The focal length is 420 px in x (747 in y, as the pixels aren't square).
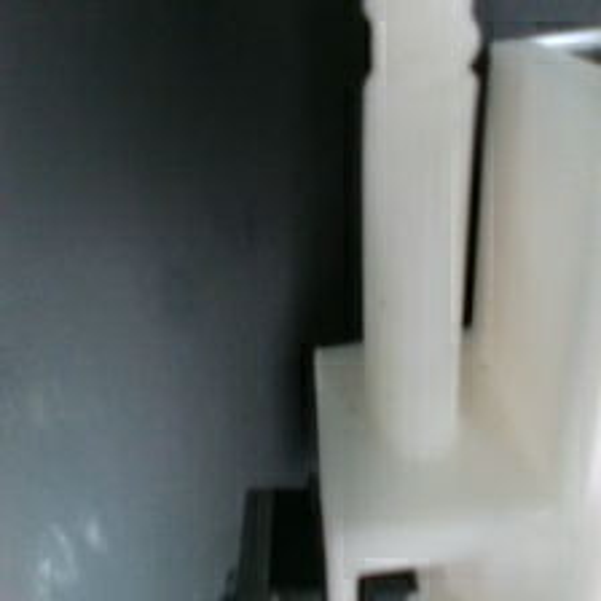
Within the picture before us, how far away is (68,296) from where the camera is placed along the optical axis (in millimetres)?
82

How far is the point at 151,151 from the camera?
76mm

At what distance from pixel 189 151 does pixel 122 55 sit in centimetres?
1.4

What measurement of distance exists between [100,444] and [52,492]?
0.045ft

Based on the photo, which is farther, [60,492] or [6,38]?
[60,492]

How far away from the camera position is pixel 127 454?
3.57 inches

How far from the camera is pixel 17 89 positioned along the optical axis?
0.238 feet

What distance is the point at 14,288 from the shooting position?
8.1cm

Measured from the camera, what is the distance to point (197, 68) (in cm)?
7.3

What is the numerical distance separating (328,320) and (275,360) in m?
0.012

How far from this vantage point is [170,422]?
0.292 feet

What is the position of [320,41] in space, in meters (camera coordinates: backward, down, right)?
(-0.073, -0.024, 0.003)

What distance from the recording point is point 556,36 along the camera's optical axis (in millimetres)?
74

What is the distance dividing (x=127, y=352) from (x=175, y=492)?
0.82 inches

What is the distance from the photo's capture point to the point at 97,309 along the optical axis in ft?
0.272

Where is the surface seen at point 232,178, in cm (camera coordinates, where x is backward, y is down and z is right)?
(-7.8, -1.2, -1.3)

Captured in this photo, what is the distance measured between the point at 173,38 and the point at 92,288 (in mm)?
32

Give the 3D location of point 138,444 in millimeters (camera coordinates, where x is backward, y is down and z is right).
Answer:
(-90, 18, -35)

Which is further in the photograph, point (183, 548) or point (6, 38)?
point (183, 548)
